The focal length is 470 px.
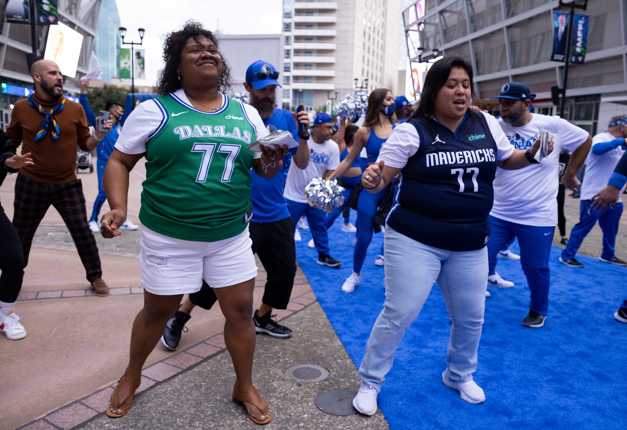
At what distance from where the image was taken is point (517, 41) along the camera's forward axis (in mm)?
32219

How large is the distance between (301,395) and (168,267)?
1.24 meters

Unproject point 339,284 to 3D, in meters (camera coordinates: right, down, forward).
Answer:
(0.31, 0.83, 5.66)

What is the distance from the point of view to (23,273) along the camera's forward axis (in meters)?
3.69

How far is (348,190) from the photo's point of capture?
7.76 m

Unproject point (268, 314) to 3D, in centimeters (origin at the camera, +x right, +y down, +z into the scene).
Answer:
(-38, 85, 401)

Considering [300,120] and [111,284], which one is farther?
[111,284]

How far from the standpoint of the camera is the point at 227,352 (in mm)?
3670

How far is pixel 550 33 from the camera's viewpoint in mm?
28828

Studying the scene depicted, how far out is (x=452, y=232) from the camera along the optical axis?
2.73 meters

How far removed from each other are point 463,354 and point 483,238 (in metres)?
0.80

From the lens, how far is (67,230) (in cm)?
783

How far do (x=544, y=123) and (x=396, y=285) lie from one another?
256cm

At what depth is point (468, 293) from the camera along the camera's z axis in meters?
2.86

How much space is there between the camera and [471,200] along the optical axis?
109 inches

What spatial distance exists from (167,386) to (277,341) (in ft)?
3.44

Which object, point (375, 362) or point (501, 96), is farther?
point (501, 96)

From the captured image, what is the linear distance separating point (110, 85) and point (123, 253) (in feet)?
158

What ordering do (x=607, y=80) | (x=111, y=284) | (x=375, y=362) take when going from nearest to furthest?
(x=375, y=362)
(x=111, y=284)
(x=607, y=80)

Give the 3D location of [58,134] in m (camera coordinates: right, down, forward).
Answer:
(-2.39, -0.76, 4.42)

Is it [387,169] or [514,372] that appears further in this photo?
[514,372]

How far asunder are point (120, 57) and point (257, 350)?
29.0m

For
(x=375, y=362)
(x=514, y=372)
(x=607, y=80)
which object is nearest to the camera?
(x=375, y=362)
